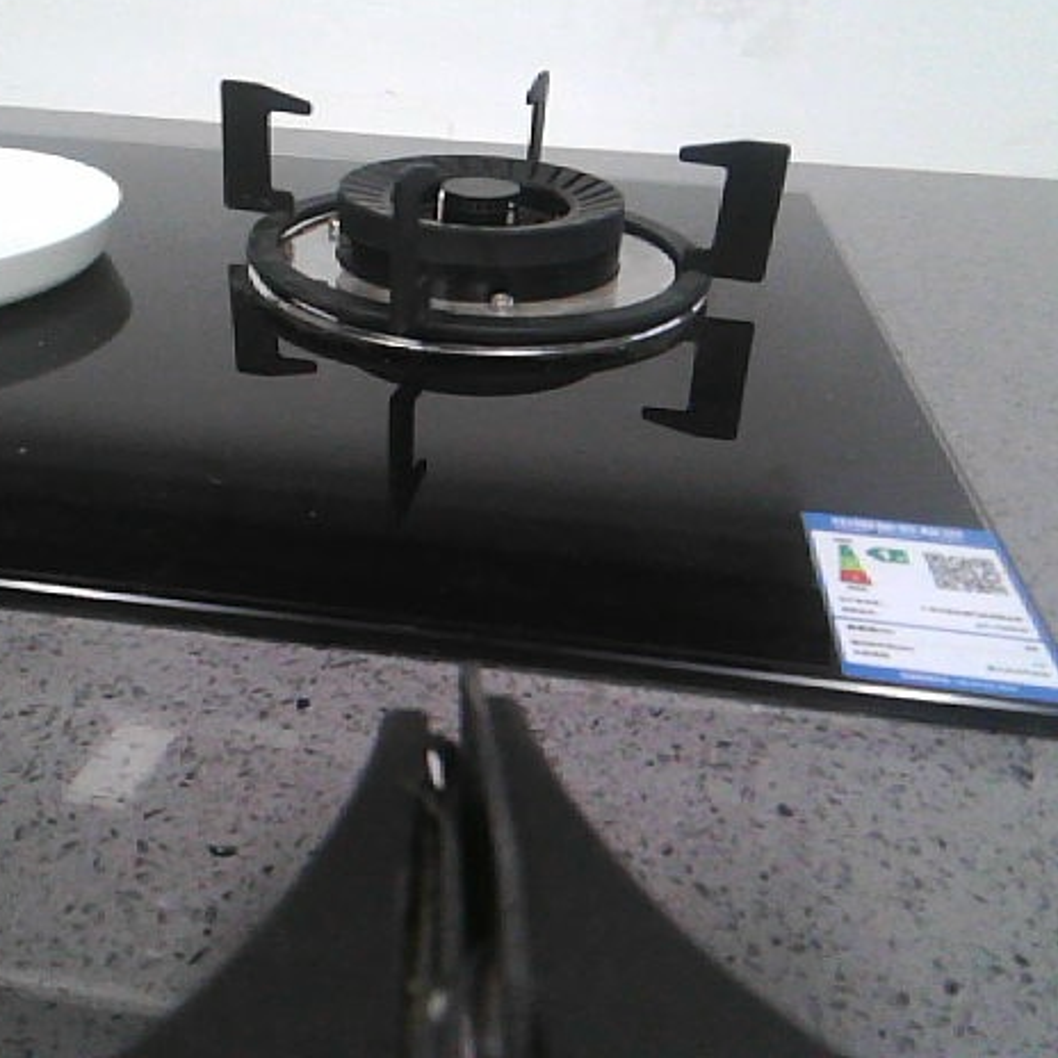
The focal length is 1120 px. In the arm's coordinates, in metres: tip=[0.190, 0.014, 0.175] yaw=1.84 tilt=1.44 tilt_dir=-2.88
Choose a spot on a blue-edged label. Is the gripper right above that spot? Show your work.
Blue-edged label: at (940, 609)
Going straight down, the gripper lands: below the picture
Gap right in the picture ≈ 0.108 m
Gap up in the picture ≈ 0.118 m
Picture right, in the arm's axes = (cos(yaw), sin(yaw)) = (cos(1.84), sin(1.84)) = (-0.266, 0.964)
Picture up, in the arm's axes = (-sin(yaw), cos(yaw)) = (-0.964, -0.266)
Move = gap right * picture right + gap up * picture up = 0.108 * (-0.266, 0.964) + 0.118 * (-0.964, -0.266) = (-0.142, 0.073) m
New position = tip + move = (0.190, 0.014) + (-0.142, 0.073) = (0.048, 0.087) m
Distance to move = sqrt((-0.142)^2 + 0.073^2) = 0.160 m
Lined up (within 0.02 m)? 0.160 >= 0.02, so no
